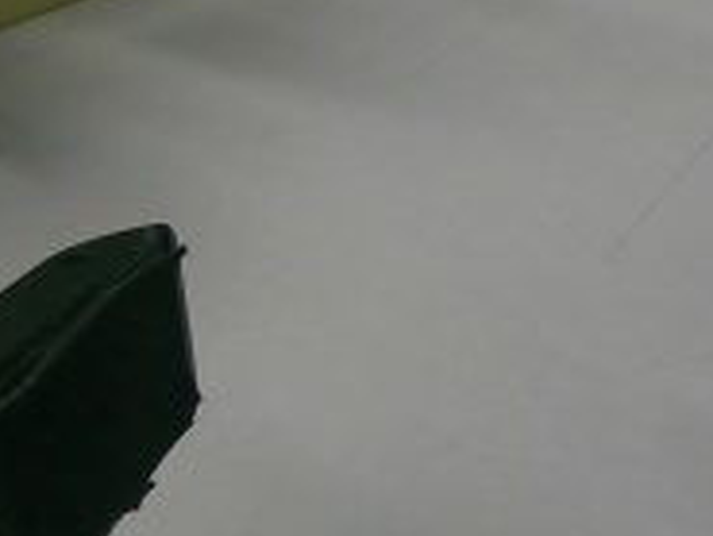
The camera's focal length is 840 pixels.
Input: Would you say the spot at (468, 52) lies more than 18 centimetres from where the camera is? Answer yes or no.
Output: yes
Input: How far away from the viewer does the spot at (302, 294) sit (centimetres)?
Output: 23 centimetres
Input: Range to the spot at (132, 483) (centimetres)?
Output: 8 centimetres
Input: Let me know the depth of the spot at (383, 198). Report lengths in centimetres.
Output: 26 centimetres
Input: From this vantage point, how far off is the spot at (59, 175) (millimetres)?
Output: 302 millimetres
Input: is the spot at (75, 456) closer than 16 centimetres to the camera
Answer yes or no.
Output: yes
